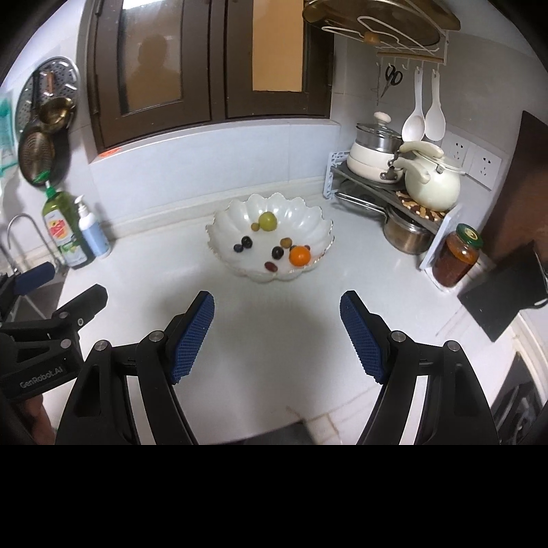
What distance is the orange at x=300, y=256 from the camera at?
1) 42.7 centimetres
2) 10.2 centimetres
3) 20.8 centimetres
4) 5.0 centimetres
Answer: 1
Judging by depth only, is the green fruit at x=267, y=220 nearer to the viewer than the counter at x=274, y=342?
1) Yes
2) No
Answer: 2
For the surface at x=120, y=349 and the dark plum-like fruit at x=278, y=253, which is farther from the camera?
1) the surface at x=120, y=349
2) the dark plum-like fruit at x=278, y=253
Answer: 2
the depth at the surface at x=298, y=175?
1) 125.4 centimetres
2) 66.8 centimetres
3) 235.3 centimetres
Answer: 2
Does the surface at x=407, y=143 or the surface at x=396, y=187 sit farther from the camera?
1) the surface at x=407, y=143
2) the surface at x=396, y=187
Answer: 2
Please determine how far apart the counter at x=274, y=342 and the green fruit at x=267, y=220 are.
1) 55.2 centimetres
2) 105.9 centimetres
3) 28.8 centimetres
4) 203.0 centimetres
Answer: 3
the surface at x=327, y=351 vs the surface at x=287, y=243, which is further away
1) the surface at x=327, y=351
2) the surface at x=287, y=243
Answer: 2
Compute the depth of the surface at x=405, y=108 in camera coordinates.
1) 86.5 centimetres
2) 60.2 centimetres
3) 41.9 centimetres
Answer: 3
